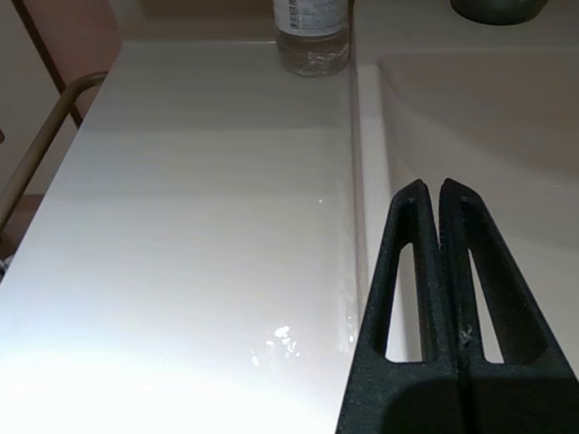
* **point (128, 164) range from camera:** 42 cm
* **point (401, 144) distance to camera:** 39 cm
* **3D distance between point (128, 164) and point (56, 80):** 23 cm
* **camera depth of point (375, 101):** 35 cm
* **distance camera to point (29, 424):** 29 cm
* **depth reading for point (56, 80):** 59 cm
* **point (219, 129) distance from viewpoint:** 44 cm
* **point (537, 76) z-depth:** 40 cm
